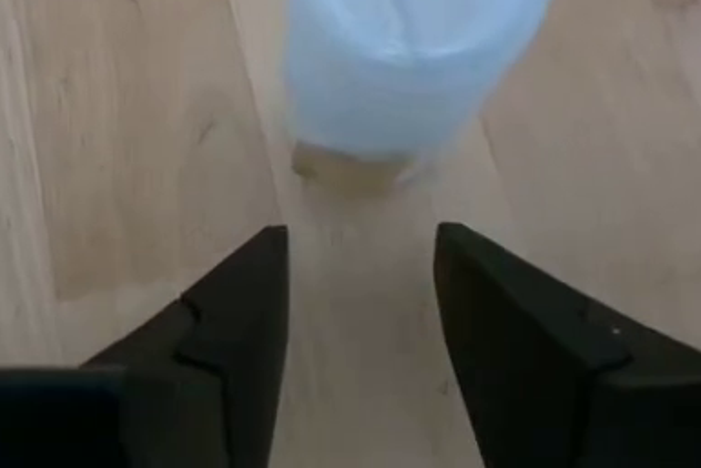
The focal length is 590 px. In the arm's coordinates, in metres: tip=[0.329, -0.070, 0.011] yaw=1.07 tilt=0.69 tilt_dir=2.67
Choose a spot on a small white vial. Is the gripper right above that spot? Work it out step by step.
Small white vial: at (416, 17)
Where the gripper would land: (356, 258)
Offset right in the picture ≈ 0.004 m
Offset up in the picture ≈ 0.020 m
Picture right, in the arm's axes = (cos(yaw), sin(yaw)) = (cos(1.07), sin(1.07)) = (0.480, 0.877)
Picture up, in the arm's axes = (-sin(yaw), cos(yaw)) = (-0.877, 0.480)
Move = offset right · picture right + offset up · picture up = 0.004 · (0.480, 0.877) + 0.020 · (-0.877, 0.480) = (-0.016, 0.013) m
Target = tip + move = (0.329, -0.070) + (-0.016, 0.013) = (0.313, -0.057) m
Length of the move = √((-0.016)² + 0.013²) = 0.021 m
Lined up (within 0.02 m)? 0.021 ≥ 0.02, so no
